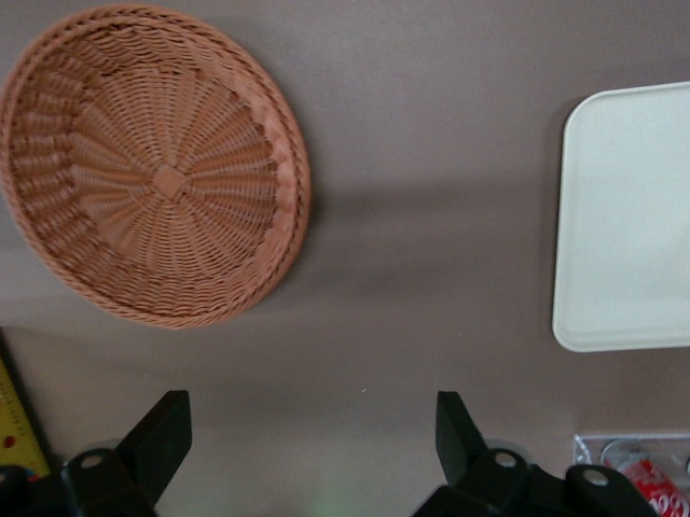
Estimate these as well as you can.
**Which would the camera see as farther away: the point at (14, 231) or the point at (624, 45)?**
point at (14, 231)

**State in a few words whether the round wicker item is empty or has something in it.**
It is empty

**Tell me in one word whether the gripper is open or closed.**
Open

**Depth comparison between the point at (563, 463) and the tray located at (625, 215): which is farther?**
point at (563, 463)

**I'm trying to figure out how much farther back the point at (524, 372) is than the point at (562, 102). Any idea, in cm? Number only.**
9.8

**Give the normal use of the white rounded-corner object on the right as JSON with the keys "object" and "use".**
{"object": "white tray", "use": "holding or carrying items"}

